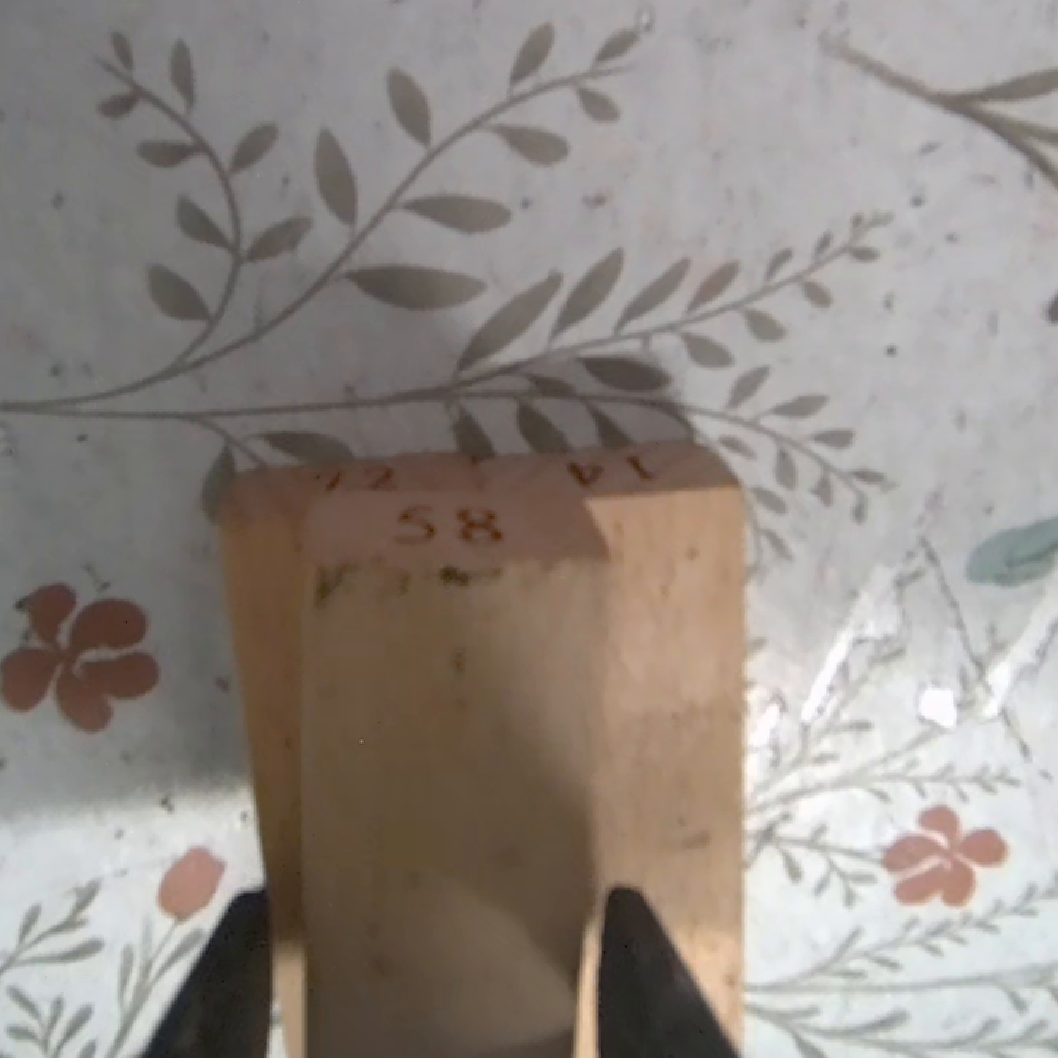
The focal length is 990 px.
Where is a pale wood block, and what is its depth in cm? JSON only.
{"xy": [455, 591], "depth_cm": 7.7}
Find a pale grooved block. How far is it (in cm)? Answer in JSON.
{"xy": [659, 493], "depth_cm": 9.2}
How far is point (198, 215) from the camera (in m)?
0.10
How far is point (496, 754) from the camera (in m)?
0.08
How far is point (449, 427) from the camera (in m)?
0.10
